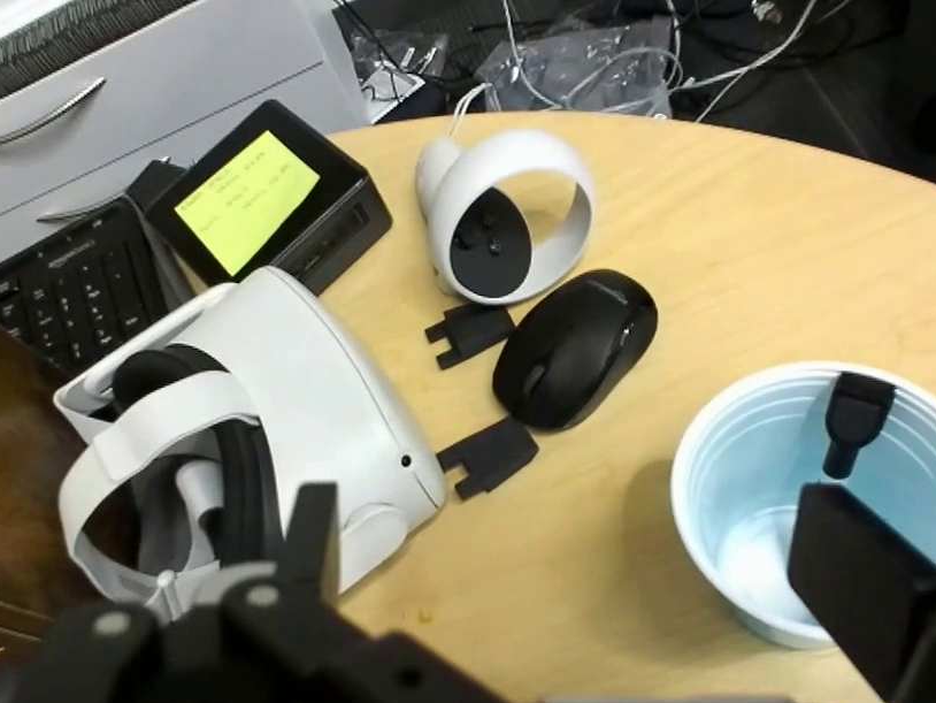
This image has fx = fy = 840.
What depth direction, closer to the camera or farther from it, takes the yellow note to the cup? closer
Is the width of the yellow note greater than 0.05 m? yes
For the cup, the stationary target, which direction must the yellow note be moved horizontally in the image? right
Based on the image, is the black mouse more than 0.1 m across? no
